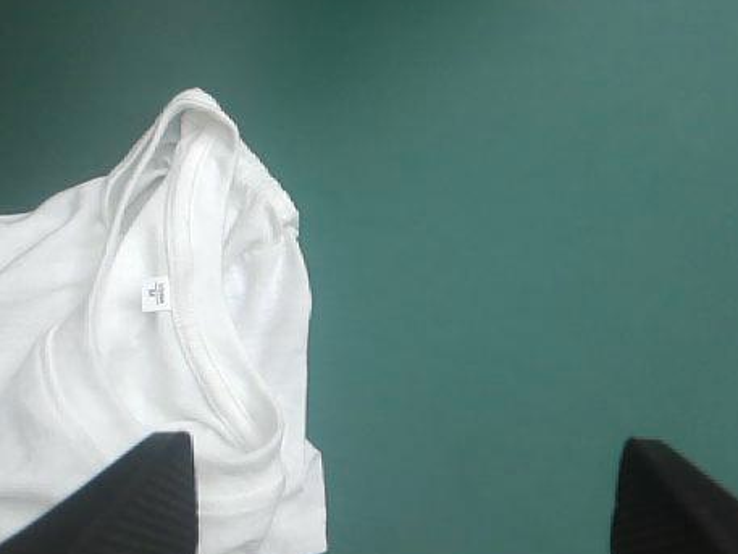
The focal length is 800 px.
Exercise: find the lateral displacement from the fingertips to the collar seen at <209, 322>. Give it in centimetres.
left 9.1 cm
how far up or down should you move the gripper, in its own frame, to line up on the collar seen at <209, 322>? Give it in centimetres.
down 7.7 cm
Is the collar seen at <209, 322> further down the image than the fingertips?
no
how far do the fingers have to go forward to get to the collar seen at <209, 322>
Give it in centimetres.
24.2 cm
